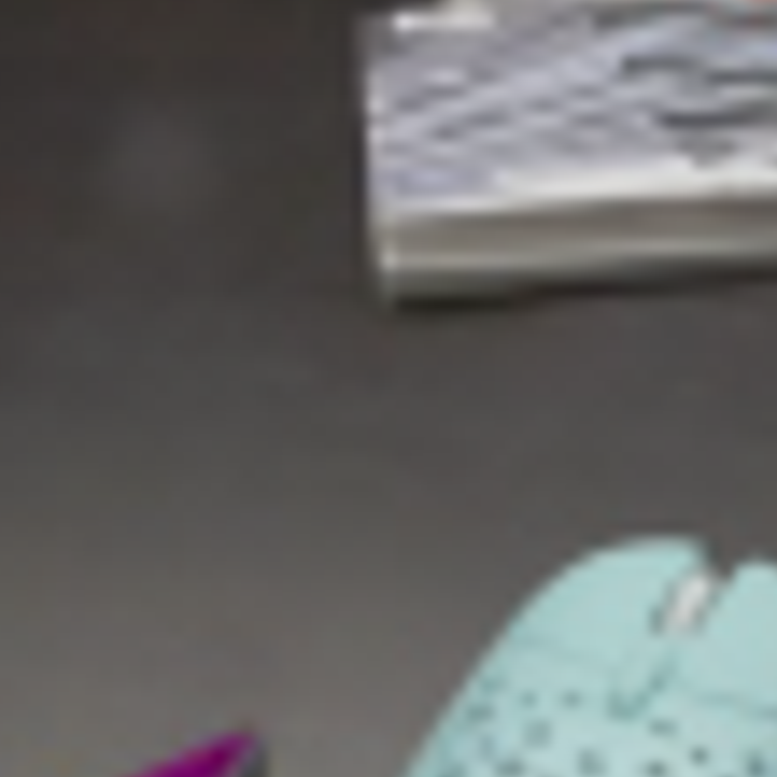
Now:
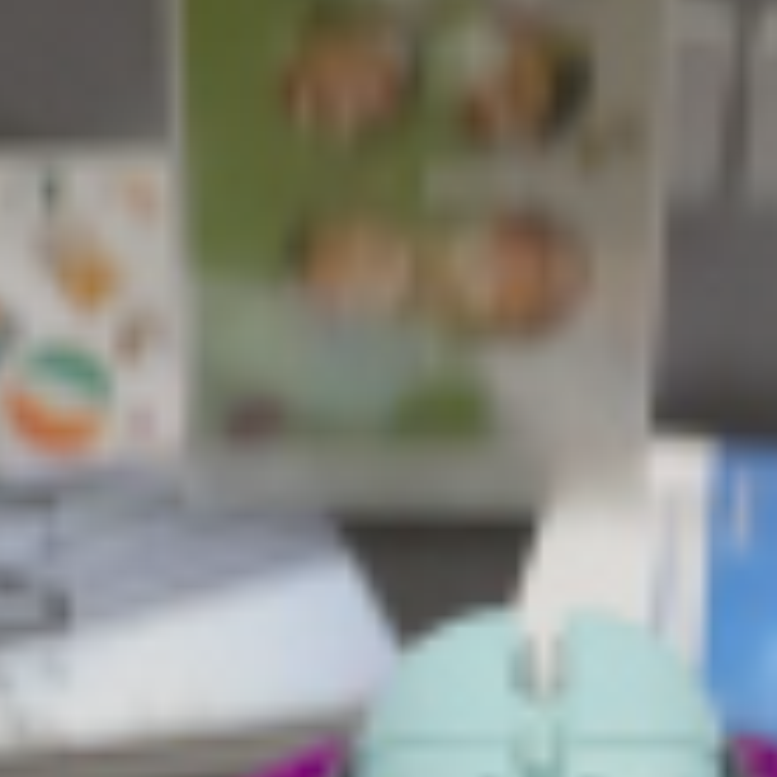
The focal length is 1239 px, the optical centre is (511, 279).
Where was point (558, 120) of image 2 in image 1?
out of view
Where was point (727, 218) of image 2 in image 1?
out of view
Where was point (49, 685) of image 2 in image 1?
out of view
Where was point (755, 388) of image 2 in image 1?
out of view
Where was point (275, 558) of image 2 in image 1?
out of view
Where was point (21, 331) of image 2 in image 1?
out of view
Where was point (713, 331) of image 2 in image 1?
out of view
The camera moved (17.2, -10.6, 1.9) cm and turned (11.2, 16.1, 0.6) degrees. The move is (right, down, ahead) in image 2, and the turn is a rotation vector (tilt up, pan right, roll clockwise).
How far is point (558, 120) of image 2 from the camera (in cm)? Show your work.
Same point in image 1: out of view, so can't triangulate
Depth ~ 51.9 cm
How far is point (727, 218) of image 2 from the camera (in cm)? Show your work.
Same point in image 1: out of view, so can't triangulate
Depth ~ 62.1 cm
